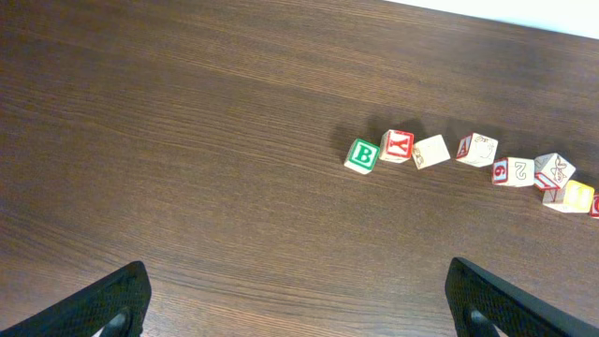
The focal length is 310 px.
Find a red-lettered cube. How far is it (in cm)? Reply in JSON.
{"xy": [398, 139], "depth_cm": 35.2}
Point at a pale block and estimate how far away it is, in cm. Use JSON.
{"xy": [429, 151], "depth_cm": 35.1}
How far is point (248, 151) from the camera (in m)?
0.38
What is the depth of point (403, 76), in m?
0.40
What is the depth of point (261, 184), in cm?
37.5
